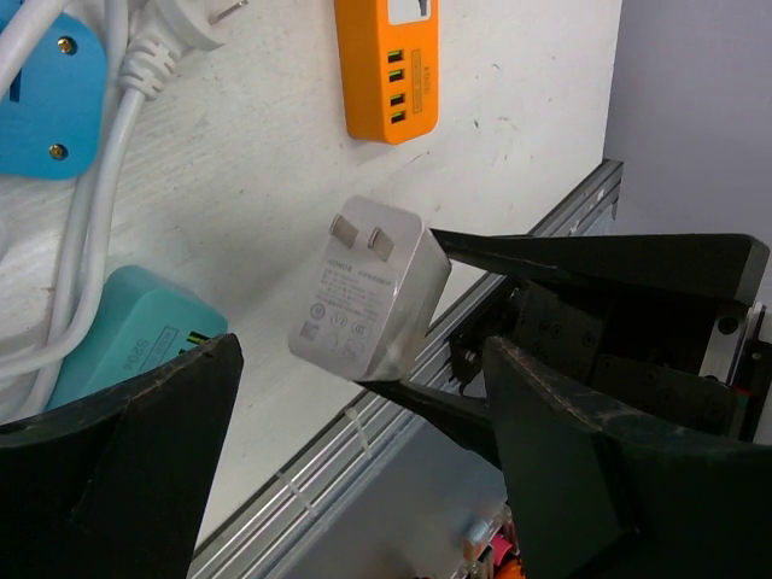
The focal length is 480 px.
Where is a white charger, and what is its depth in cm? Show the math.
Position in the image: (381, 274)
Edges: (342, 377), (405, 210)
Span in pixels = sqrt((405 - 342)^2 + (377 - 210)^2) = 178 px
Real span ≈ 5.5 cm
Distance = focal length * real span / span in pixels = 480 * 5.5 / 178 = 14.8 cm
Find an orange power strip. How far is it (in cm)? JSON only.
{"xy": [387, 36], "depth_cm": 24.1}
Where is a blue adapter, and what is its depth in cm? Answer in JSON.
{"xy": [151, 320], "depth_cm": 19.9}
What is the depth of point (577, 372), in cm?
18.7
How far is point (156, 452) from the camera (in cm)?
9.4
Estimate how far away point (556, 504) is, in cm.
8.7
